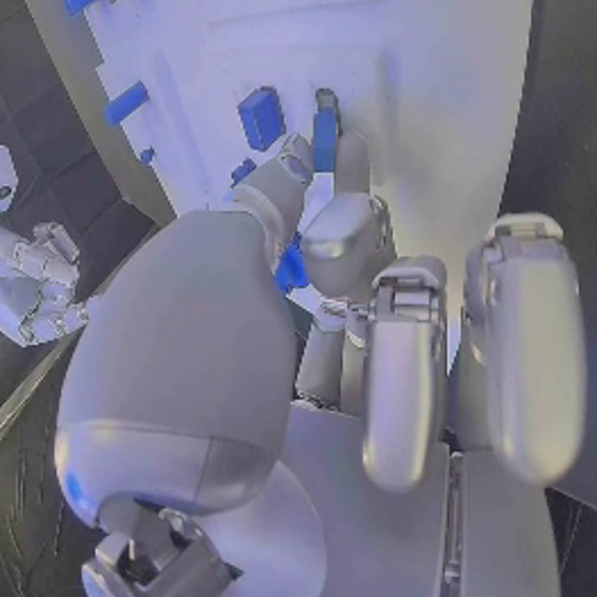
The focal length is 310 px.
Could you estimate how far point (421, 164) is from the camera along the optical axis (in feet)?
0.39

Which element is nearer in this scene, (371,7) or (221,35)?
(371,7)

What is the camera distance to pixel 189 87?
0.19 m

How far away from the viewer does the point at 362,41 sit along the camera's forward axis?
9.7 centimetres

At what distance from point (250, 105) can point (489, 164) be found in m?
0.11

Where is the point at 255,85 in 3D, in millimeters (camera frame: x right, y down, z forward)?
(-22, -89, 141)

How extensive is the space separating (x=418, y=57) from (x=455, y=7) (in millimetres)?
21

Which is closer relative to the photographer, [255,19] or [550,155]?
[550,155]

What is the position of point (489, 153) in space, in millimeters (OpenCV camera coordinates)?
(73, -41, 96)

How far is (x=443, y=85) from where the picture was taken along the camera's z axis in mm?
91

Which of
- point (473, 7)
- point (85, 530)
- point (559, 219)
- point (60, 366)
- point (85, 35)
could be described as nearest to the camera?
point (473, 7)

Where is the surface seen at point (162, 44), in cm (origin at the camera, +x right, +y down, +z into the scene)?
(-9.8, -14.2, 17.2)

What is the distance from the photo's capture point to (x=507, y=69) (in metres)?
0.07

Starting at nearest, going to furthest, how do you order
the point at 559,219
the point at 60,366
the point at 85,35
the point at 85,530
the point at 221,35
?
the point at 559,219 → the point at 221,35 → the point at 85,35 → the point at 85,530 → the point at 60,366

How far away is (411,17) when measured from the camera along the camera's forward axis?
3.17 inches

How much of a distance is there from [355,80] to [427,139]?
1.39 inches

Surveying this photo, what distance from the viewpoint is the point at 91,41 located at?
0.26 m

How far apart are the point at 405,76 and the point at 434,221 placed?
0.191 feet

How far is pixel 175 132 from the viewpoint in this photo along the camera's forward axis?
0.729 ft

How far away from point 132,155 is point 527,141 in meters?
0.49

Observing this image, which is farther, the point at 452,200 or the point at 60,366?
the point at 60,366

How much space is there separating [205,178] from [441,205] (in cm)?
20.9

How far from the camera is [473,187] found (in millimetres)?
110
